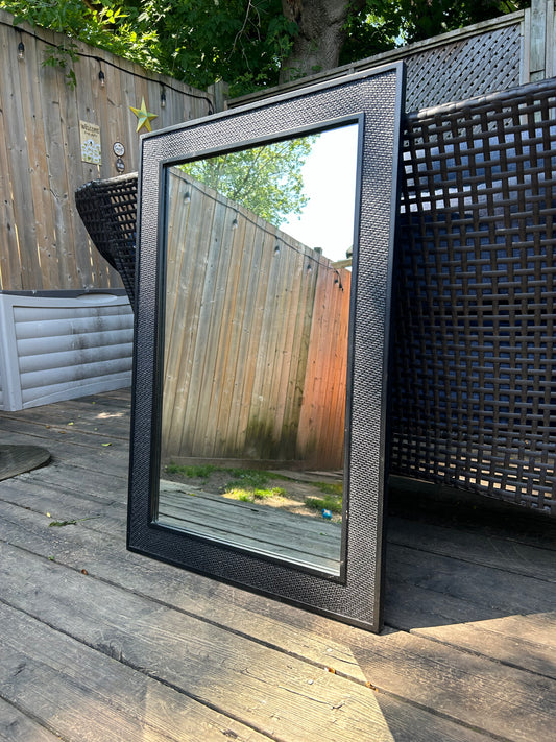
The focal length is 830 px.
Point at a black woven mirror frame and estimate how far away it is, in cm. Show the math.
Location: (365, 343)
Endpoints: (269, 594), (298, 93)
Span in pixels = √((298 - 269)² + (594 - 93)²) = 502 px
True span ≈ 98.6 cm
Distance from the camera = focal length × true span / span in pixels = 830 × 98.6 / 502 = 163.0 cm
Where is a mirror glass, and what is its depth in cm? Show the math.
Location: (259, 345)
Endpoints: (256, 552), (268, 142)
Span in pixels = √((268 - 256)² + (552 - 142)²) = 410 px
True span ≈ 90.5 cm
Distance from the camera = focal length × true span / span in pixels = 830 × 90.5 / 410 = 183.2 cm
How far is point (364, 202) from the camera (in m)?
1.599
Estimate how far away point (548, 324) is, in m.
1.566
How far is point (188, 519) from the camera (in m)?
1.877
